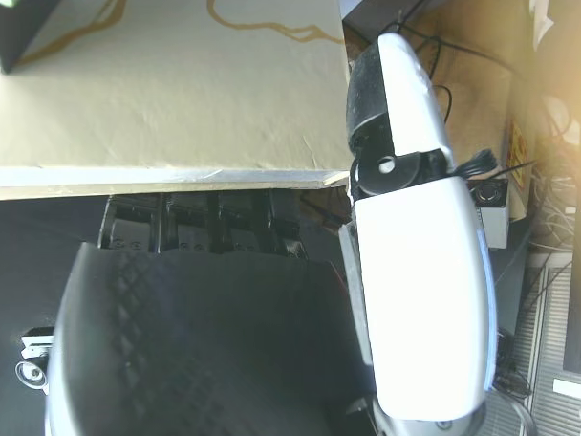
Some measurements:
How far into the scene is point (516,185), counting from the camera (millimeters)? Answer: From where the picture was taken, point (516,185) is about 546 millimeters away.
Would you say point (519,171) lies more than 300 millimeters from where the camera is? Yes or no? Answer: Yes
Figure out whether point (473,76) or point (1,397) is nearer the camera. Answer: Looking at point (1,397) and point (473,76), the camera sits closer to point (1,397).
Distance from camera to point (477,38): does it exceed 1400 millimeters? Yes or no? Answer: No
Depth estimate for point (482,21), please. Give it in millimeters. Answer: The depth at point (482,21) is 594 millimeters.
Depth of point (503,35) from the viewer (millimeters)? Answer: The camera is separated from point (503,35) by 566 millimeters.
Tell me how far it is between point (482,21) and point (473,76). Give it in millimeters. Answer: In the real scene, point (482,21) and point (473,76) are separated by 113 millimeters, point to point.
